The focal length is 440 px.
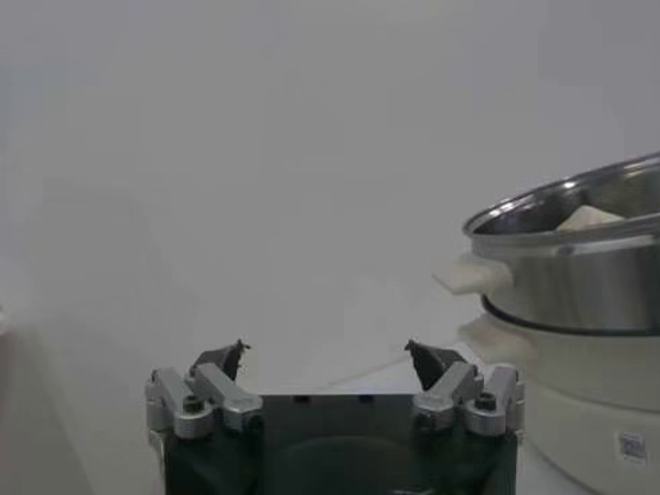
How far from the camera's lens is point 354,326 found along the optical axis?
685mm

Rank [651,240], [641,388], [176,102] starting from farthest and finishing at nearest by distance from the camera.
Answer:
[176,102]
[641,388]
[651,240]

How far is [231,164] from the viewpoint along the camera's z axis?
0.622 metres

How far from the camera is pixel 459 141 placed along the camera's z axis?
0.670 meters

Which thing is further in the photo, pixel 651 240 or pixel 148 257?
pixel 148 257

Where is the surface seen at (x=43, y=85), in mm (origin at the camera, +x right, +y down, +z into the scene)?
(-386, -218, 569)

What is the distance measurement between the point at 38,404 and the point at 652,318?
74.5cm

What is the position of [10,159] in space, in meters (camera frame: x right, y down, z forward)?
(-0.439, -0.120, 0.575)

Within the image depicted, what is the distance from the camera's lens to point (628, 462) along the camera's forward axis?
0.310 metres

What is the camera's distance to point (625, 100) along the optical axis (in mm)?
693

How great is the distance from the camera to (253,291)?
652 millimetres

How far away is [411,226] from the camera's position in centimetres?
67.5

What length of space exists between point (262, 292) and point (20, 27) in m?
0.482

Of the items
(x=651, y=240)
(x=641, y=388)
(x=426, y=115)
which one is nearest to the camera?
(x=651, y=240)

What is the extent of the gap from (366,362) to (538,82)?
1.623 ft

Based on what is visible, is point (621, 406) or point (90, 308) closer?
point (621, 406)

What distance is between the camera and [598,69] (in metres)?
0.683

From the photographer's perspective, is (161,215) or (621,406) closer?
(621,406)

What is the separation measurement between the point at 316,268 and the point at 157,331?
25.3cm

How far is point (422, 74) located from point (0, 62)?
0.579m

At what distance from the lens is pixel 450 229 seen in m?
0.687

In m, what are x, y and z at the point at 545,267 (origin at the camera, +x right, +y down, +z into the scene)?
(0.147, 0.013, 0.312)

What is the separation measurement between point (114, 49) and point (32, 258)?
12.31 inches
